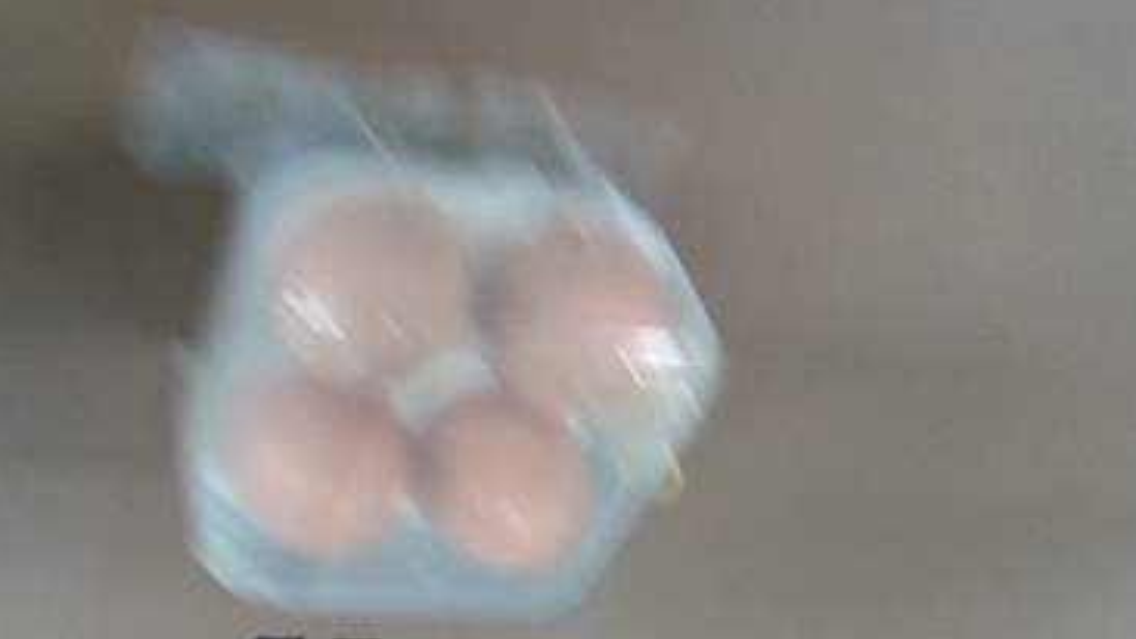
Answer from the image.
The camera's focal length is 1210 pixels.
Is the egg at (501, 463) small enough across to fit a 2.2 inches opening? Yes
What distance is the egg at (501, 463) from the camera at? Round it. In camera coordinates, the egg at (501, 463) has a depth of 11 inches.
